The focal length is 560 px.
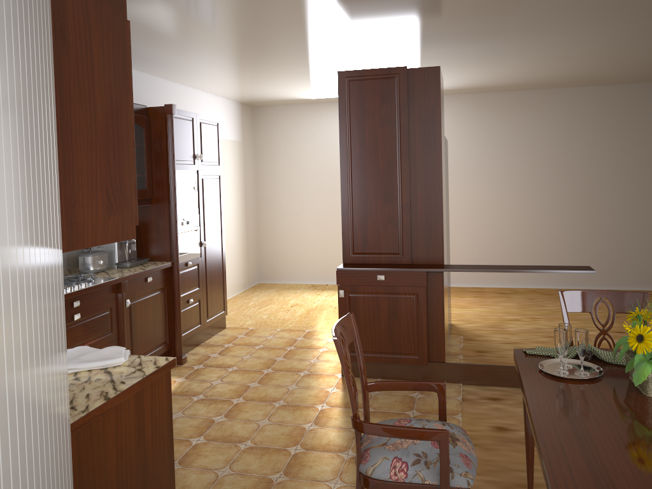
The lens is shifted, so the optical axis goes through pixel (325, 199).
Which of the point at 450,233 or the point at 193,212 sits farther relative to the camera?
the point at 450,233

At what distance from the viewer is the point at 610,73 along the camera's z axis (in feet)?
19.4

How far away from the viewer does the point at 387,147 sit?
13.2 ft

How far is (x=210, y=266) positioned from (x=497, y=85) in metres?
3.83

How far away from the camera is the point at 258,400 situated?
144 inches

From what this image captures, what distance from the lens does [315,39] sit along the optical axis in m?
4.10

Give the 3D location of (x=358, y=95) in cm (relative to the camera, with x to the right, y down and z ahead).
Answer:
(23, -75, 404)

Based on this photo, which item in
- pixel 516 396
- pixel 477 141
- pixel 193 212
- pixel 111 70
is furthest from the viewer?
pixel 477 141

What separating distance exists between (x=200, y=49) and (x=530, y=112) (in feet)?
14.3

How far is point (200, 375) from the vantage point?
4158 mm

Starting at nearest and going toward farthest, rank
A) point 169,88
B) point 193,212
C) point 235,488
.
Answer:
point 235,488 < point 193,212 < point 169,88

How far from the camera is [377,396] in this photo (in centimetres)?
367

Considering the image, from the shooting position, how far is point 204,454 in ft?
9.69

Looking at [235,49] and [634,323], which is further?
[235,49]

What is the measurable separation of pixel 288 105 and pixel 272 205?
4.56ft

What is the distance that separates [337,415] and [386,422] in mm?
1547

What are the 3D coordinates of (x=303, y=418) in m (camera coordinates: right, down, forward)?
(-0.13, 1.31, 3.36)

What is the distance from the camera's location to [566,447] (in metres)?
1.38

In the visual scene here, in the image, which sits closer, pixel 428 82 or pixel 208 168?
pixel 428 82

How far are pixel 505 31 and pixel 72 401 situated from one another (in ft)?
11.9

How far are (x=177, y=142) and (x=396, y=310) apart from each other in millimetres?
2202

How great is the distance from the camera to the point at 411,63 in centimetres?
508

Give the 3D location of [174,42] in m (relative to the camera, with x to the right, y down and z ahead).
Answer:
(-1.10, -1.14, 4.07)
